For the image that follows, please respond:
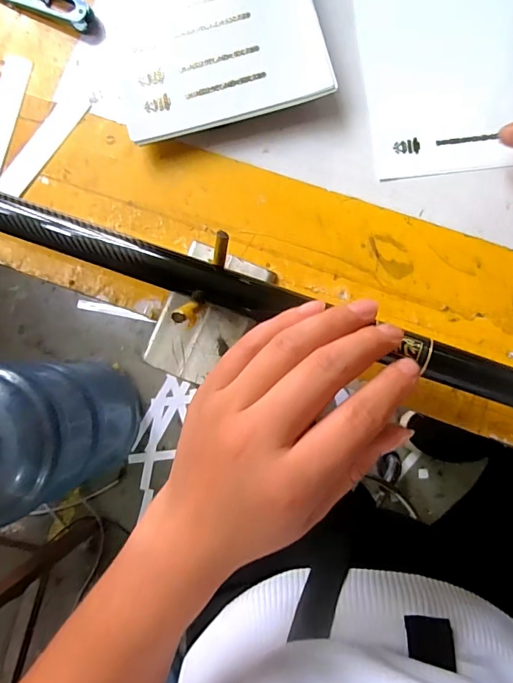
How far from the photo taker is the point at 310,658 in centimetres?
28.9

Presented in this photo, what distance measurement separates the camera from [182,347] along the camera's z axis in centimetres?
26.6

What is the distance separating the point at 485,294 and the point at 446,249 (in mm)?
36

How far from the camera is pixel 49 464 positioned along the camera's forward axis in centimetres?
70.5

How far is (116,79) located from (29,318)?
0.918 m

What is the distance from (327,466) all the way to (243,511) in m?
0.041

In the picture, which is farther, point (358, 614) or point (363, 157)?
point (358, 614)

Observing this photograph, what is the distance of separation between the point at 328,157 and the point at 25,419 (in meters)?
0.629

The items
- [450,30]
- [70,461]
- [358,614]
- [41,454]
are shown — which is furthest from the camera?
[70,461]

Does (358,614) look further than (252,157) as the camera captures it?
Yes

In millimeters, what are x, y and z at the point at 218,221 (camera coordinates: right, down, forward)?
(-24, -78, 273)

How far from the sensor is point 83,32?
0.294m

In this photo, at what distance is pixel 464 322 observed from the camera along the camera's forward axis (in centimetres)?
24.7

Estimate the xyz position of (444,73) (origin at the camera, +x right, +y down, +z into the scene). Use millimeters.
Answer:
(120, -171, 253)

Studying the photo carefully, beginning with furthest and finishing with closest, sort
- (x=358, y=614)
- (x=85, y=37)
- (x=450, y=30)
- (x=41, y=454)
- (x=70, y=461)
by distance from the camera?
1. (x=70, y=461)
2. (x=41, y=454)
3. (x=358, y=614)
4. (x=85, y=37)
5. (x=450, y=30)

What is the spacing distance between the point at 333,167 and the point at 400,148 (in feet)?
0.144

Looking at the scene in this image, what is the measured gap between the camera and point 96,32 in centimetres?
29.3

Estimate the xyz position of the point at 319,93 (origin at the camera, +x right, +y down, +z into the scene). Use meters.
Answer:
(0.039, -0.153, 0.253)

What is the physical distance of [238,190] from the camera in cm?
27.4

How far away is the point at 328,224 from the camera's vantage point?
0.263 metres

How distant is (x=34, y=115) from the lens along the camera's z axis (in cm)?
29.5

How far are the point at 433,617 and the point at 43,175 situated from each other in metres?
0.410

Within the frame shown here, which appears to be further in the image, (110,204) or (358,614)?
(358,614)
